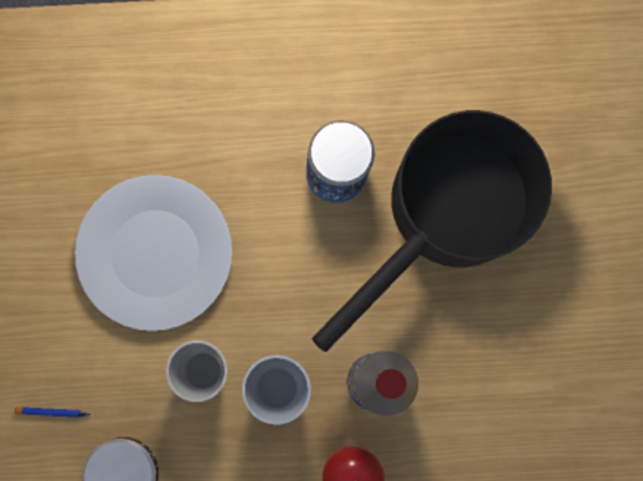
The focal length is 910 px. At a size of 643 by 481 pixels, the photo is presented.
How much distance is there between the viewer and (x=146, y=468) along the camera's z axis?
1019mm

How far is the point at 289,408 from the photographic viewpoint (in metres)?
1.04

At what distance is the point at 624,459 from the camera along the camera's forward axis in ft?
3.54

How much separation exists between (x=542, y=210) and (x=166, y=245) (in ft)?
1.44

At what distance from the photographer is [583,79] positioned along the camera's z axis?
114.1cm

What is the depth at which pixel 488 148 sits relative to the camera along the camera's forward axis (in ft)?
3.67

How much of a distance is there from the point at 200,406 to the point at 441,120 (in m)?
0.43

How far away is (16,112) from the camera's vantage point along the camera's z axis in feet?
3.63

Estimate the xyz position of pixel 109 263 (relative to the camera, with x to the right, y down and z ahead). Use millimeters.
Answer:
(-256, 27, 1080)

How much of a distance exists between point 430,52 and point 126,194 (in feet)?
1.36

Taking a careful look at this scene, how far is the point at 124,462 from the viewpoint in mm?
1019

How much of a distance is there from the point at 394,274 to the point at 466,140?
0.742 feet

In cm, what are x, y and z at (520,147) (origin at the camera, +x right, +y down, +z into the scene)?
(23.0, -10.8, 106.9)

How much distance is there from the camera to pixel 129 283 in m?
1.08

